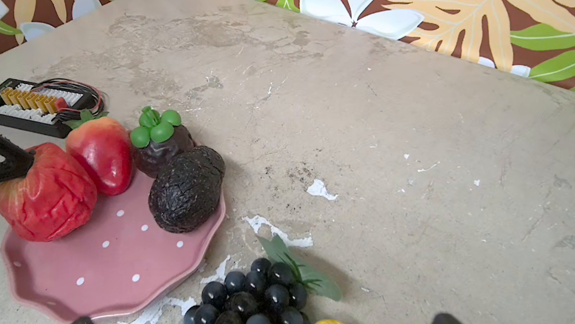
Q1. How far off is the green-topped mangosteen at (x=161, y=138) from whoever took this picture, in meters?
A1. About 0.306 m

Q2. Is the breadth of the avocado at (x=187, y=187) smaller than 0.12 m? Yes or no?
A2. Yes

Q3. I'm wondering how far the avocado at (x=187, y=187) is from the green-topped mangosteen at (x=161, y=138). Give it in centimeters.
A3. About 6.1 cm

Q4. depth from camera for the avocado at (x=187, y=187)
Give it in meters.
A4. About 0.271 m

